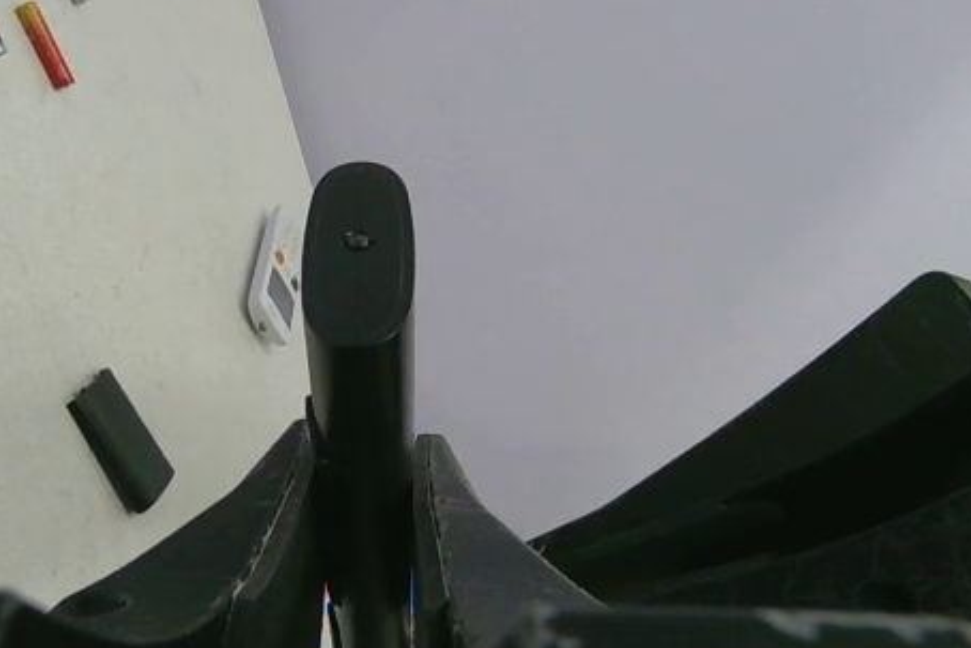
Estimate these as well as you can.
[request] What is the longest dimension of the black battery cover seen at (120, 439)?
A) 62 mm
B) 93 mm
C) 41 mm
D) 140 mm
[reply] A) 62 mm
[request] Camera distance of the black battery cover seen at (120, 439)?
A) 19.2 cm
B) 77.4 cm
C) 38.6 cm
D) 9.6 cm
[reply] C) 38.6 cm
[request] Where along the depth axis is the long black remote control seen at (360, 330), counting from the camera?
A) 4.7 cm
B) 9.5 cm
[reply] B) 9.5 cm
